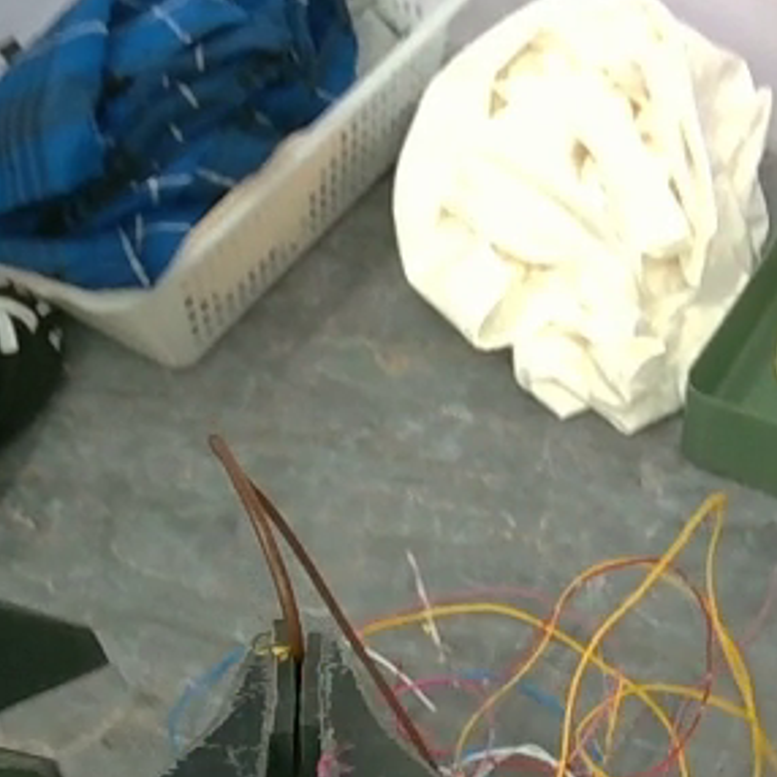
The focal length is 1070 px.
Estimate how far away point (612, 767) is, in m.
0.488
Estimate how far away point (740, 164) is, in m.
0.627
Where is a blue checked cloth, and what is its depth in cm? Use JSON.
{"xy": [177, 69], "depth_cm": 56.2}
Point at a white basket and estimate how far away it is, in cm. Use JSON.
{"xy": [281, 210], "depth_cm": 64.7}
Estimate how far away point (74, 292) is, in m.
0.574
